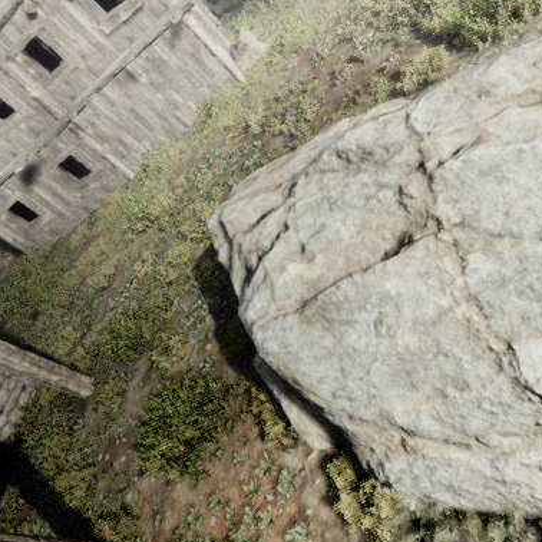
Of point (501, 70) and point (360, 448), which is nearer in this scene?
point (501, 70)

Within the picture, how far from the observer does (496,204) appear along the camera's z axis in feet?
13.2

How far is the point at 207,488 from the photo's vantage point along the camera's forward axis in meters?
6.52

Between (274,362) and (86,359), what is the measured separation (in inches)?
255

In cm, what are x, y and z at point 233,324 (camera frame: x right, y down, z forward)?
(-64, 84, 767)

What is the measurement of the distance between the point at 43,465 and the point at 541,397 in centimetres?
833

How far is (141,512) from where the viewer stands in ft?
22.9

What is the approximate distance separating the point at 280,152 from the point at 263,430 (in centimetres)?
574

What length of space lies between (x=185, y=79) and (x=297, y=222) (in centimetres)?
924

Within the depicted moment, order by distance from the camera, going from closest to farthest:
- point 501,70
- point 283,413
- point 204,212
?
point 501,70 → point 283,413 → point 204,212

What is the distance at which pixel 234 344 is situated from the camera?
7.31 meters

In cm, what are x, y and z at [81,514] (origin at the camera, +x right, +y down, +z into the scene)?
(-306, 384, 773)

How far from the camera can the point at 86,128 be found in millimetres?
12929

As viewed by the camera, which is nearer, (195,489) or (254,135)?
(195,489)

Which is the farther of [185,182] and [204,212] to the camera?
[185,182]

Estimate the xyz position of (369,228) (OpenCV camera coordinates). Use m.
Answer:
(1.01, -0.46, 4.80)

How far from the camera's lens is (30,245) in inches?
598

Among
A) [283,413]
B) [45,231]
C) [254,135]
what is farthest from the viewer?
[45,231]

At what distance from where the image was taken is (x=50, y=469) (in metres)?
8.82

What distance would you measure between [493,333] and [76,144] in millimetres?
12777

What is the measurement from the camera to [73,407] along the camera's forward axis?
942 cm

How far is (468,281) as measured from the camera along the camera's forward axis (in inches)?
162

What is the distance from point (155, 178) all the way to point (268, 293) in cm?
880
